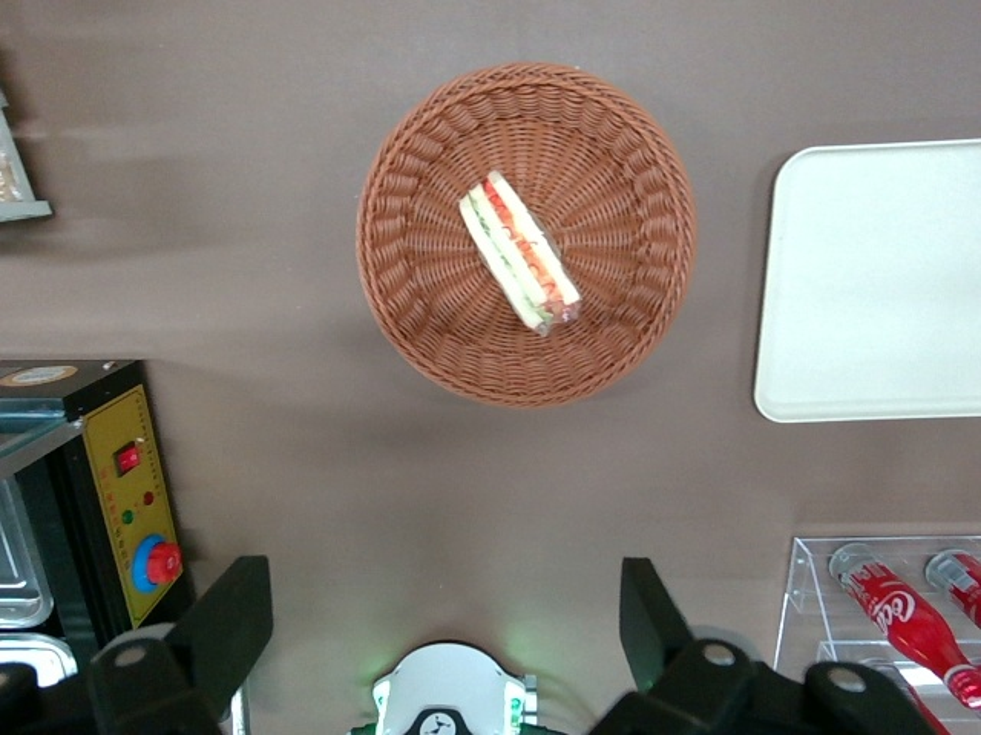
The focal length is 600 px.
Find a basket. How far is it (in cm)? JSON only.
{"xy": [416, 291], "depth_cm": 56.7}
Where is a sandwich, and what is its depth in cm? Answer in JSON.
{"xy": [521, 253], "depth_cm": 47.5}
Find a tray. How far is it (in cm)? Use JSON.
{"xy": [872, 276], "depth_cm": 56.5}
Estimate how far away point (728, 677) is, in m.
0.098
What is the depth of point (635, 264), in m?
0.556
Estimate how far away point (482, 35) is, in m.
0.512
